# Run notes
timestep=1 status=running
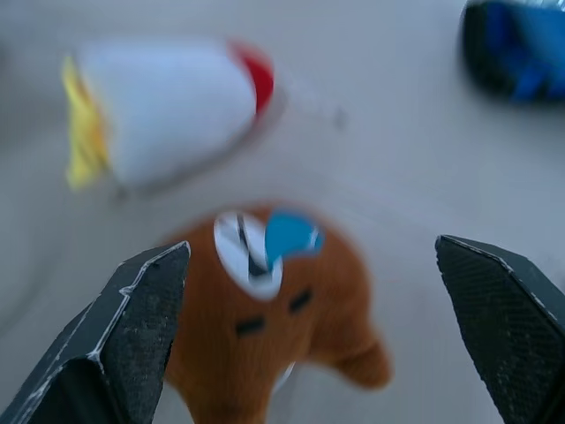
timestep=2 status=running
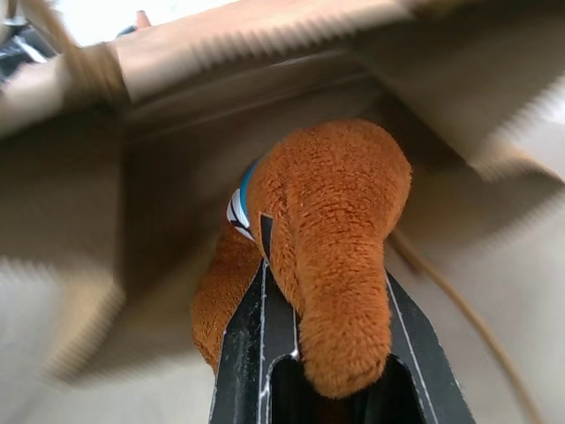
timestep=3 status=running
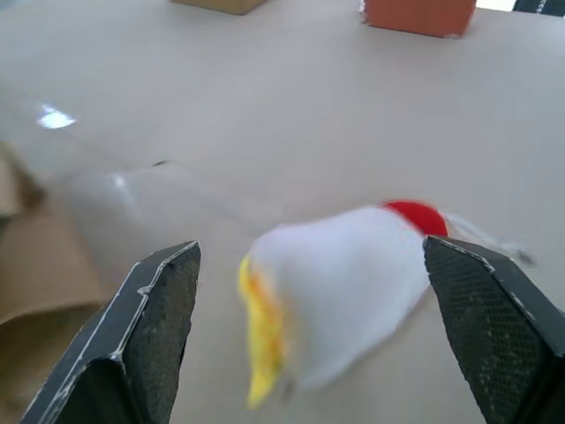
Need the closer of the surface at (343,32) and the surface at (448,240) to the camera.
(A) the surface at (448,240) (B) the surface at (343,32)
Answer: A
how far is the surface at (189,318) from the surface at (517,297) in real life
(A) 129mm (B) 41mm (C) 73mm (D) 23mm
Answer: C
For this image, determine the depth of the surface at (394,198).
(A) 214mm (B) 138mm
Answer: A
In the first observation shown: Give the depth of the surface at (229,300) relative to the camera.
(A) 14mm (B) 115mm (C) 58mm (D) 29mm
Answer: B
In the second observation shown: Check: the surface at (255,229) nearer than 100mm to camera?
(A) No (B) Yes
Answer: B
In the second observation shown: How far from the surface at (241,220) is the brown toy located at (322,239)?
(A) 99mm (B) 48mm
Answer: B
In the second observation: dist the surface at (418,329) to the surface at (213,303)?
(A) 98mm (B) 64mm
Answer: B
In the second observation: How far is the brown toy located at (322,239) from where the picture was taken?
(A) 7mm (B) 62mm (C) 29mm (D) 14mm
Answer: B
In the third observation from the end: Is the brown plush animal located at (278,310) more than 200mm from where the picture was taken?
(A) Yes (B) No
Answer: B
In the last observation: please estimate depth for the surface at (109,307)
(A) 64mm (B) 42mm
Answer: A
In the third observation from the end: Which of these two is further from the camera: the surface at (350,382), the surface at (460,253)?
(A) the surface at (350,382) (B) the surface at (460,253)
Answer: A
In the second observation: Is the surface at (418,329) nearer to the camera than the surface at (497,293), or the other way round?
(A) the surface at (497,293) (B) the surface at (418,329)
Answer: B
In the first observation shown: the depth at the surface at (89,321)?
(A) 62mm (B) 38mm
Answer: A
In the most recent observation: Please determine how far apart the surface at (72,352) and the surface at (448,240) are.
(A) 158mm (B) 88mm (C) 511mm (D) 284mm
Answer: B
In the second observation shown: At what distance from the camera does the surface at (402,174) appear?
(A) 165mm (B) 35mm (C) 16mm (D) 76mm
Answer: D
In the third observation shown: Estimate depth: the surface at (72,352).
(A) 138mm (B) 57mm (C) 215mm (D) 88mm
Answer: B
